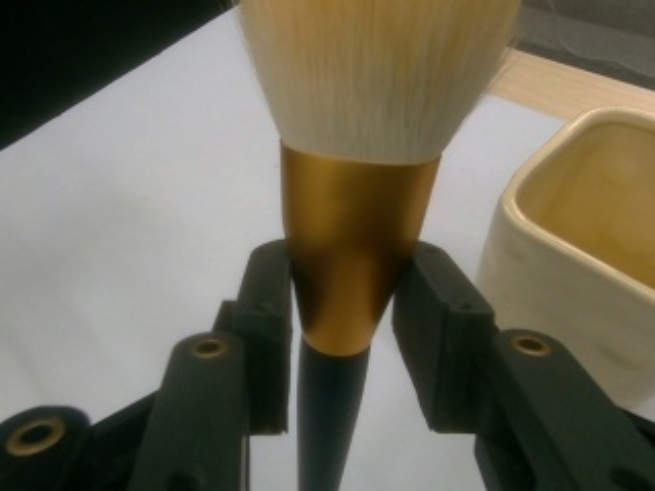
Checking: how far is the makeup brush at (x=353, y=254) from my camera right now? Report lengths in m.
Roughly 0.076 m.
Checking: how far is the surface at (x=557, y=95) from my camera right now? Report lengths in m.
About 0.388 m.
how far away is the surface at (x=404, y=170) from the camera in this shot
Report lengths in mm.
Roughly 73 mm.
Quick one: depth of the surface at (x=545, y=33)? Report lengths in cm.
146.8 cm, roughly.
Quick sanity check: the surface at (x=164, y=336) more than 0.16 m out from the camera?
Yes
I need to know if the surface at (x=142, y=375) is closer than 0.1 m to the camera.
No
